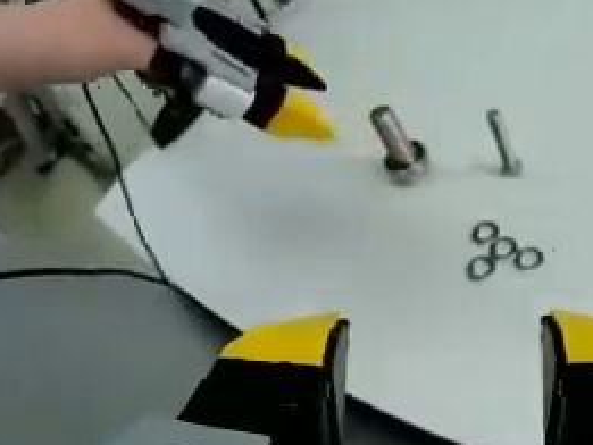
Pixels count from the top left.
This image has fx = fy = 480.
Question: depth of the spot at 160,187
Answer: ~600 mm

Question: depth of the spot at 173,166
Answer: ~615 mm

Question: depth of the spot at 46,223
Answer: ~2877 mm

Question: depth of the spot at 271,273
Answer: ~400 mm

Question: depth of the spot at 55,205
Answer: ~3003 mm

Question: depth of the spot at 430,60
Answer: ~468 mm

